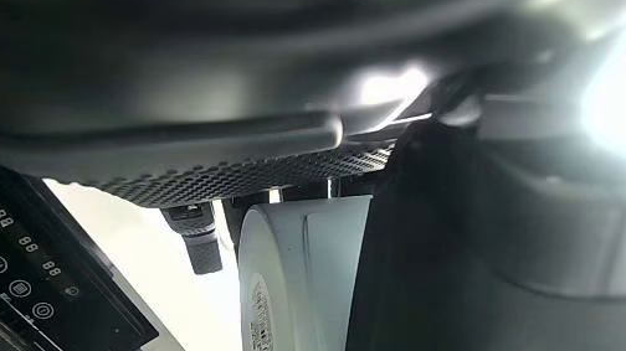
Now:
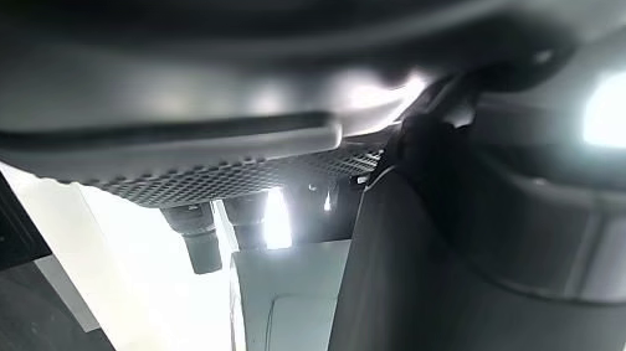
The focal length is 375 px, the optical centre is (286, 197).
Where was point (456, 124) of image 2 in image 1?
on the gripper
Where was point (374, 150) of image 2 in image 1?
on the gripper
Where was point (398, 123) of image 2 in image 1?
on the gripper
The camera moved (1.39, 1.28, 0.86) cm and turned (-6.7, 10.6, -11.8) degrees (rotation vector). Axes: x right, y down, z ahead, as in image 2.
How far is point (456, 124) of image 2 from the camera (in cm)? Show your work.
Match in image 1: it moves with the camera, so can't triangulate
Depth ~ 6.4 cm
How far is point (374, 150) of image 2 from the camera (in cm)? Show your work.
Match in image 1: it moves with the camera, so can't triangulate
Depth ~ 9.2 cm
